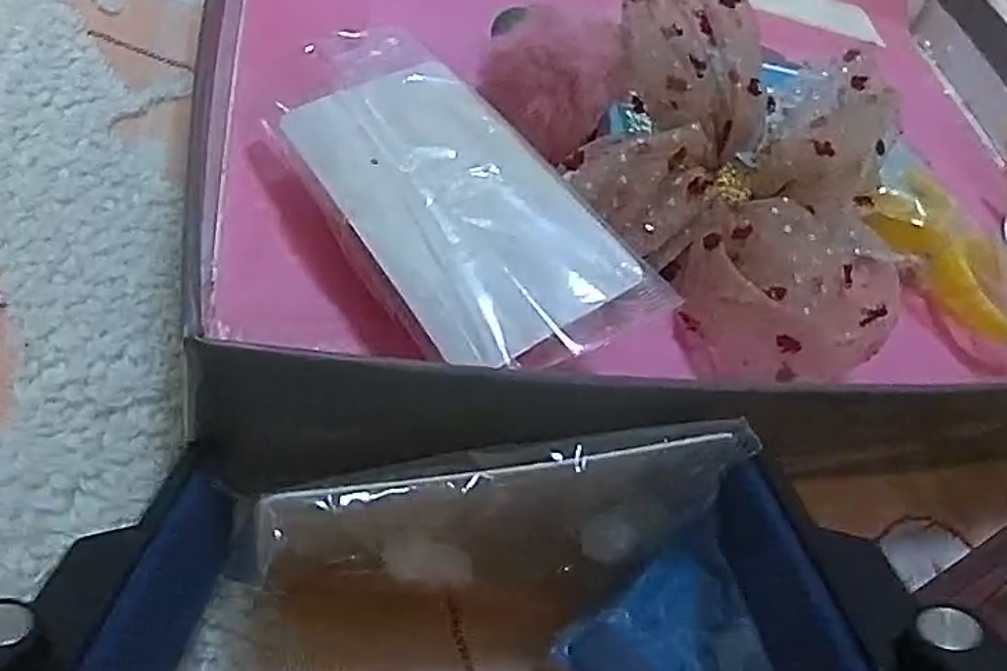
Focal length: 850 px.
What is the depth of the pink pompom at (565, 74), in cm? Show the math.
Real span ≈ 2.9 cm
Edge pixels: (514, 23), (604, 113)
Span in the image = √((604 − 514)² + (113 − 23)²) = 127 px
Distance from the camera = focal length × real span / span in the image = 850 × 2.9 / 127 = 19.4 cm
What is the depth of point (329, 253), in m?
0.164
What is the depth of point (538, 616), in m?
0.124
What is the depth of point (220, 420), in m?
0.111
